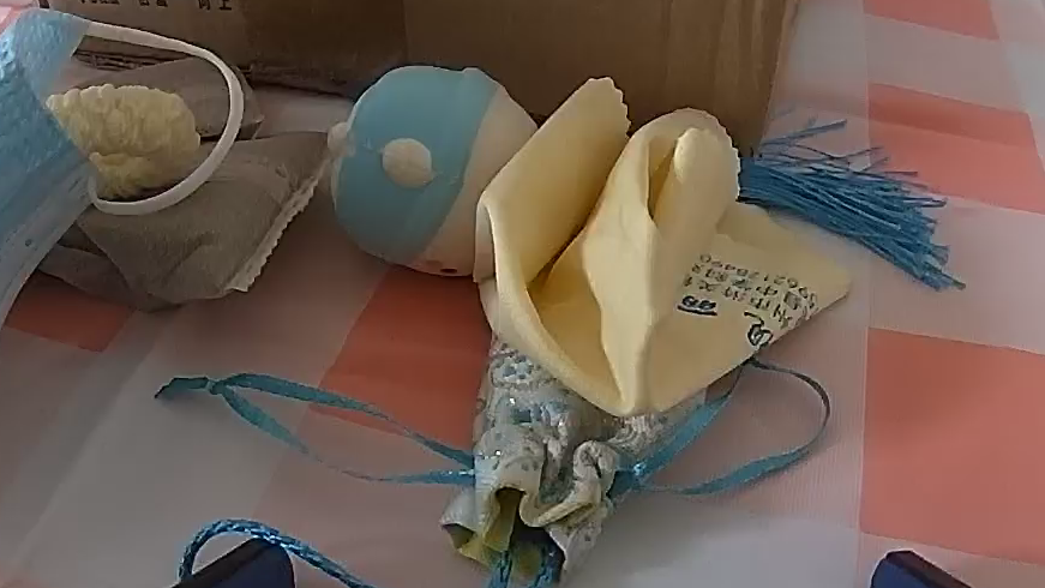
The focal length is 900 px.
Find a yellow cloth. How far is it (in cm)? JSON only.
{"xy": [638, 279], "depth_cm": 15.0}
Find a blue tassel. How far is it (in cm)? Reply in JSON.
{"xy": [852, 197], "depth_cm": 22.5}
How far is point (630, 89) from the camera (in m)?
0.224
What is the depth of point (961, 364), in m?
0.191
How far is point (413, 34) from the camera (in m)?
0.229
